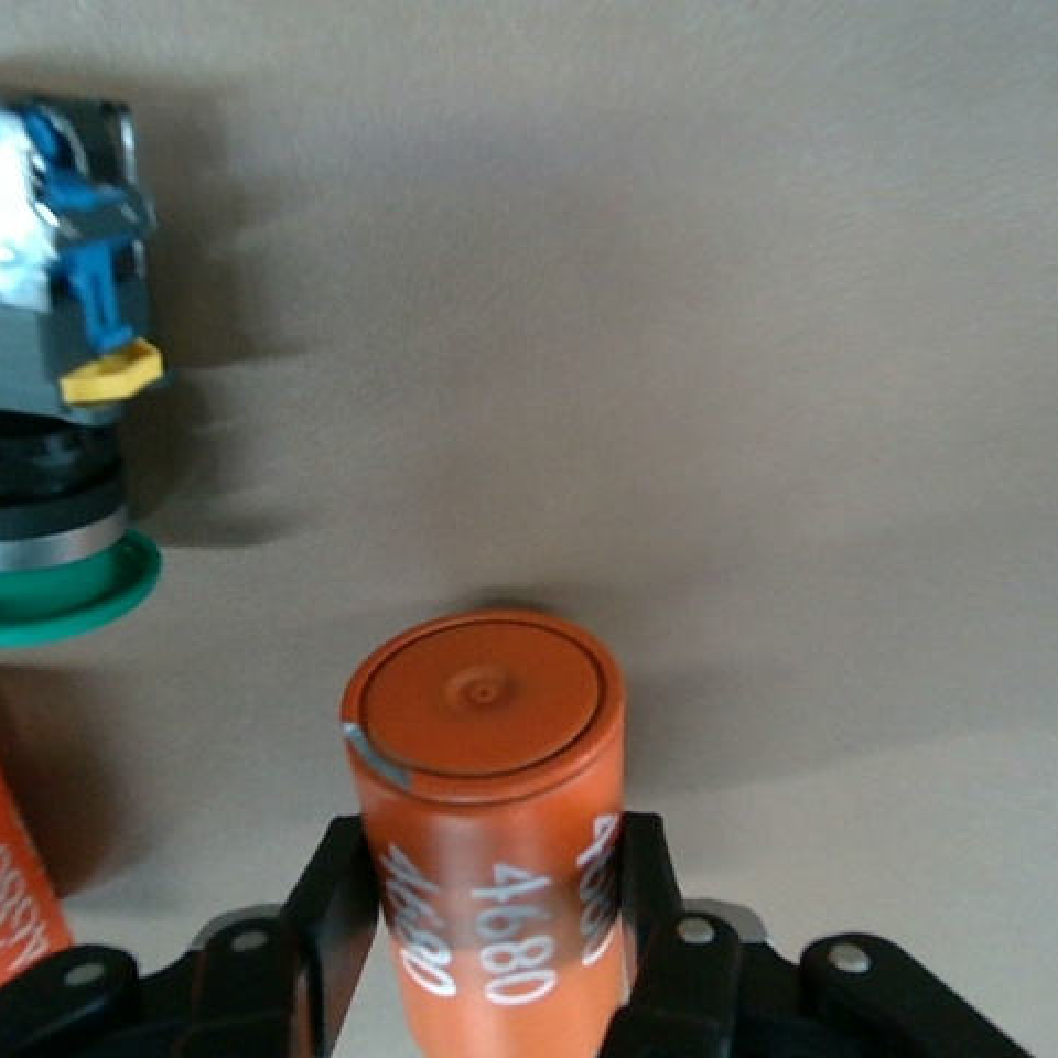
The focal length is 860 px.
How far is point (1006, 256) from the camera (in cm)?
12.6
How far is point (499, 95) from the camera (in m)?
0.12
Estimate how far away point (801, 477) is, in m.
0.14
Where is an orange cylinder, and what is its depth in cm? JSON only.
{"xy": [483, 721], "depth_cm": 13.1}
